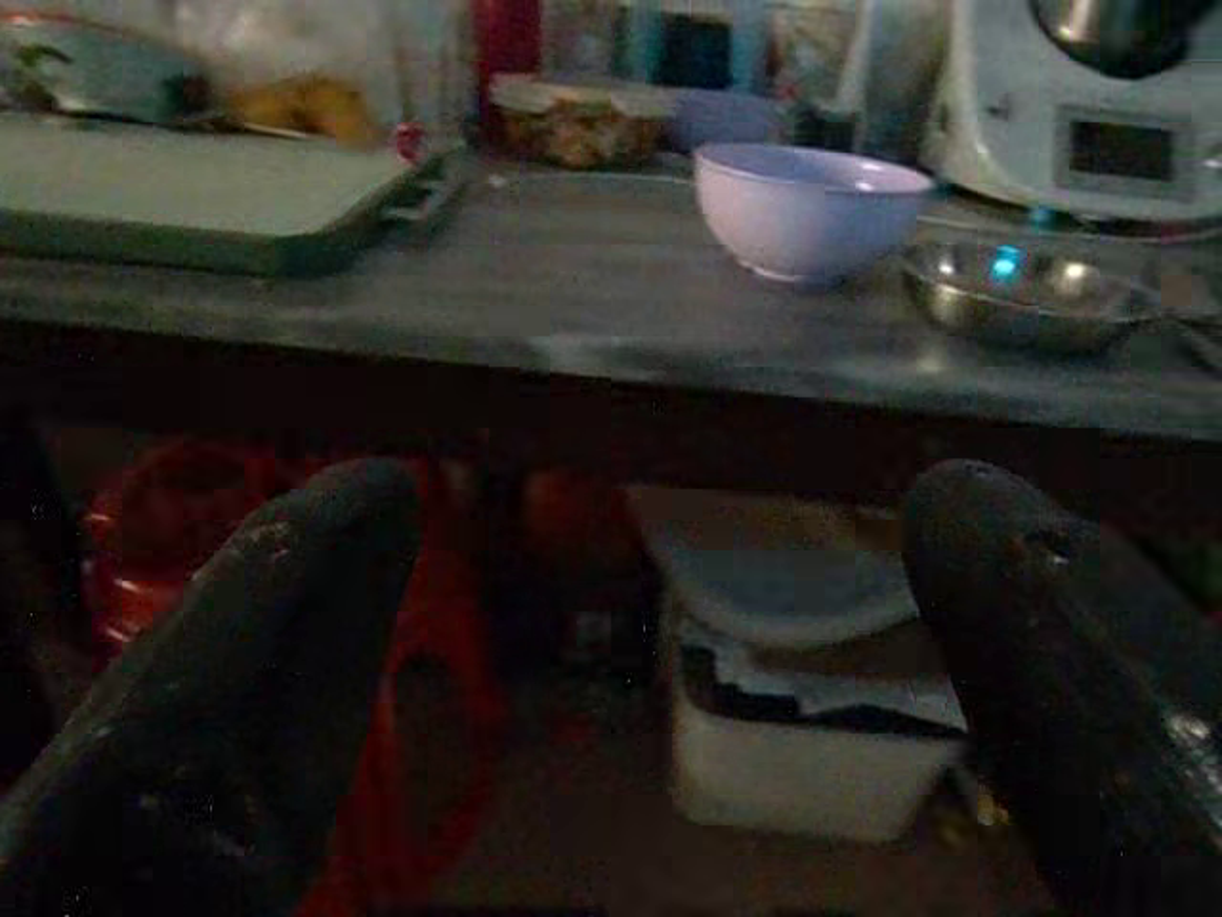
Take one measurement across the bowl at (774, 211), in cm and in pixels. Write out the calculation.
True size ≈ 11.6 cm
Edge pixels: (699, 201), (907, 231)
Size in pixels = √((907 − 699)² + (231 − 201)²) = 210 px
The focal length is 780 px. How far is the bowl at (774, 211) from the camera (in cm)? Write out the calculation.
Distance = focal length × true size / size in pixels = 780 × 11.6 / 210 = 43.1 cm
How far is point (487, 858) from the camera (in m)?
0.84
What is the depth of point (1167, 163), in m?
0.65
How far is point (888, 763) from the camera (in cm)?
82.4
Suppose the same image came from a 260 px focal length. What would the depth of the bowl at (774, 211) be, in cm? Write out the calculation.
Distance = focal length × true size / size in pixels = 260 × 11.6 / 210 = 14.4 cm
